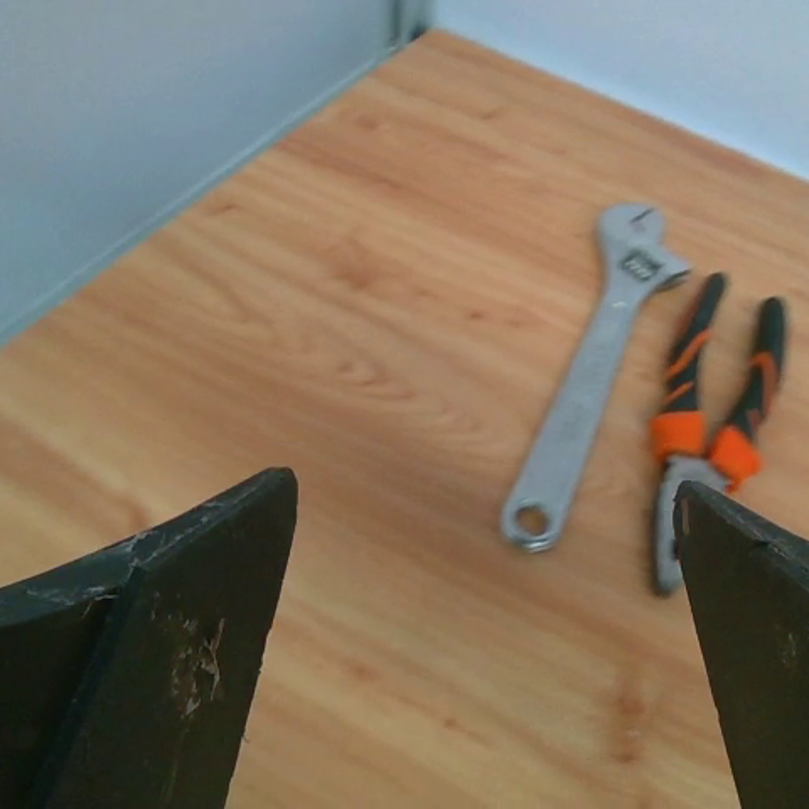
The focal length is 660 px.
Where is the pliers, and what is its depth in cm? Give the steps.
Location: (728, 464)
Edges: (652, 424), (757, 449)
Apparent size = √((757 − 652)² + (449 − 424)²) = 108 px
Physical size ≈ 5.1 cm
Distance from the camera = focal length × physical size ÷ apparent size = 660 × 5.1 ÷ 108 = 31.2 cm
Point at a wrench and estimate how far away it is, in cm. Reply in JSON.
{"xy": [641, 268], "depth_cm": 38.6}
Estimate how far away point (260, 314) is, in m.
0.338
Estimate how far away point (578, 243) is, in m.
0.407
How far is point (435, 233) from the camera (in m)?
0.393
